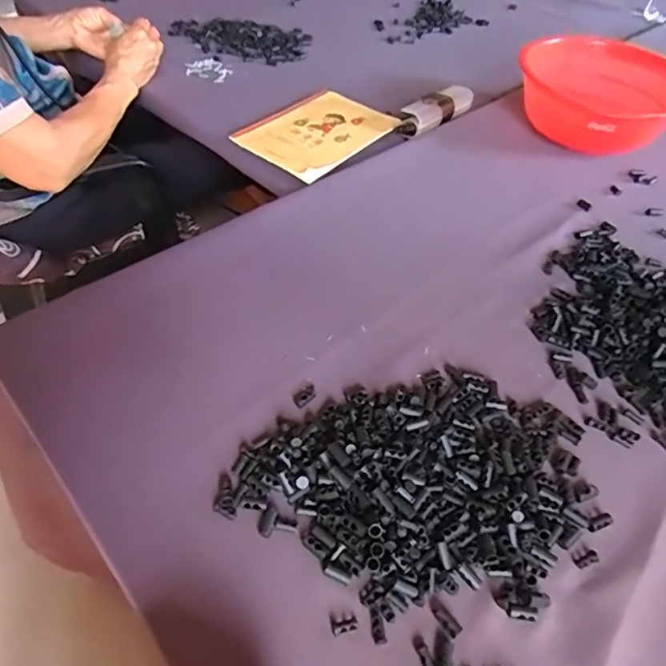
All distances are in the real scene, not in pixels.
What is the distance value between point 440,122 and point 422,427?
53.1cm

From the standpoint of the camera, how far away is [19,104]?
0.58 metres

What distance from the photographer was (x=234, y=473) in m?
0.39

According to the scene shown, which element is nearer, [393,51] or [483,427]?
[483,427]

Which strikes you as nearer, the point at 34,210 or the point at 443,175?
the point at 443,175

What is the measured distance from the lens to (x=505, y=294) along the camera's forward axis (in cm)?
54.1

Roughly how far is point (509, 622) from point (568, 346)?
259 millimetres

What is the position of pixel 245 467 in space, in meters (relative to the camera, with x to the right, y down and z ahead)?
(-0.066, 0.101, 0.387)

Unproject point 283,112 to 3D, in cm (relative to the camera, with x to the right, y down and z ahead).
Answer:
(-7.5, -33.4, 77.9)

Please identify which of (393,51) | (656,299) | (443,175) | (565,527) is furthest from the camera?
(393,51)

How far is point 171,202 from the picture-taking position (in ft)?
2.80

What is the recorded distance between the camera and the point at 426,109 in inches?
29.42

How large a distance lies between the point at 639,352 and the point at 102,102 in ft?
2.39

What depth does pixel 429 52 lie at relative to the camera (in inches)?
40.33

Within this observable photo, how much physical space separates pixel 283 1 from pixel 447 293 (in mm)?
958

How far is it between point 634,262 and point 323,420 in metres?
0.41

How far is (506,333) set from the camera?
0.50 metres

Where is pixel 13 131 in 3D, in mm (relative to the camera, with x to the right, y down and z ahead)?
(-362, -228, 582)

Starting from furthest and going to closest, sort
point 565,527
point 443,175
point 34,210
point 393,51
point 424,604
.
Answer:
point 393,51 → point 34,210 → point 443,175 → point 565,527 → point 424,604

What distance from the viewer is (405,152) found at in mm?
714

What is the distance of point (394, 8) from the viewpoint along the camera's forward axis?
1143mm

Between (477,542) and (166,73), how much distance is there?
83.7 centimetres
